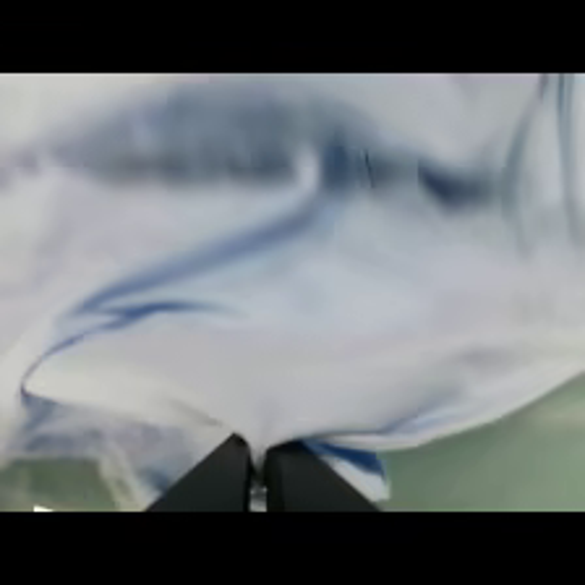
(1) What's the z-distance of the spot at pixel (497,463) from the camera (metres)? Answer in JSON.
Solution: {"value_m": 0.265}
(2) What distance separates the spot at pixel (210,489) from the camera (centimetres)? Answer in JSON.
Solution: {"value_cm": 14.2}
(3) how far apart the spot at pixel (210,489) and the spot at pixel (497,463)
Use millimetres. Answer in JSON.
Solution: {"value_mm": 173}
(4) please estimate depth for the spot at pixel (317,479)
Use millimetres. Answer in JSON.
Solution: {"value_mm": 149}
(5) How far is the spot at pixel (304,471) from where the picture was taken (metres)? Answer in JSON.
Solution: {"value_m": 0.154}
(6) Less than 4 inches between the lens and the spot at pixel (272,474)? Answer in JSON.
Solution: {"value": false}
